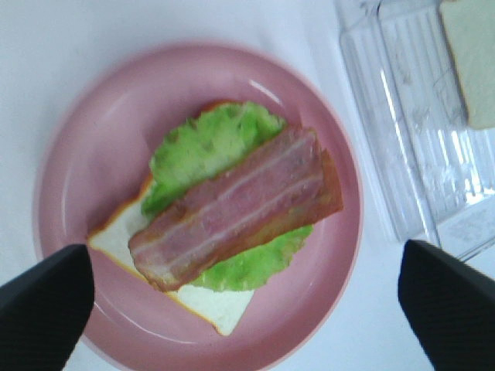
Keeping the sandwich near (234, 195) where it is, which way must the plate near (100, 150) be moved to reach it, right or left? right
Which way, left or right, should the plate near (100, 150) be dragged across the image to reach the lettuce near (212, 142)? right
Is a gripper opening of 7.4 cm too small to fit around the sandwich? yes
